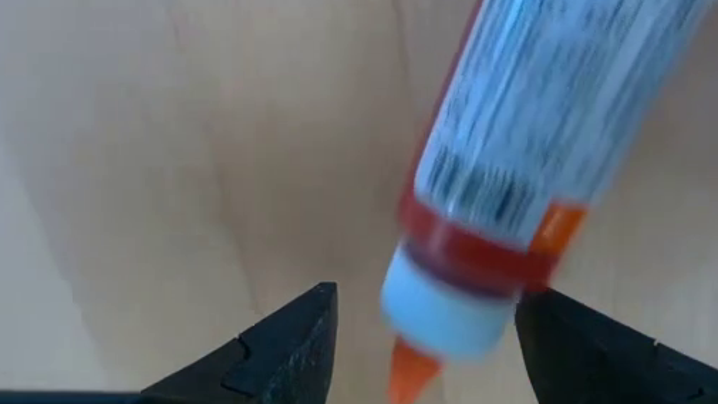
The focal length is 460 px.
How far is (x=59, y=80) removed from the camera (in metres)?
0.10

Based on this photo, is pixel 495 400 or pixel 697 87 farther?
pixel 495 400

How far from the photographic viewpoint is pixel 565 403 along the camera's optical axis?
0.259ft

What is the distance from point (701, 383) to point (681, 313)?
70 mm

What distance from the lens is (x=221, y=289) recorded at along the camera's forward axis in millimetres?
114

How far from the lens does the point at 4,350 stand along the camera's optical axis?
0.395 ft

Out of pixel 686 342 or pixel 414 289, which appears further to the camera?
pixel 686 342

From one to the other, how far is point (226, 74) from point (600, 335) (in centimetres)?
8.6

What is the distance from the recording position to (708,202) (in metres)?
0.10

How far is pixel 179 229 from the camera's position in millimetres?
109

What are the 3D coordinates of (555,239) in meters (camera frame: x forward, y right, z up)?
(0.077, 0.033, -0.006)

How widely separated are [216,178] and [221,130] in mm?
11

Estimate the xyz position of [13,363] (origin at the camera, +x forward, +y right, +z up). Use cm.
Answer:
(12.2, -9.2, -4.3)

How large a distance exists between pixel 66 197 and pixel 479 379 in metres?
0.11

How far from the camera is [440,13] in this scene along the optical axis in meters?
0.09

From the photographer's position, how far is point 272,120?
3.95 inches

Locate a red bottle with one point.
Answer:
(555, 118)

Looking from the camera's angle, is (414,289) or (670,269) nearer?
(414,289)
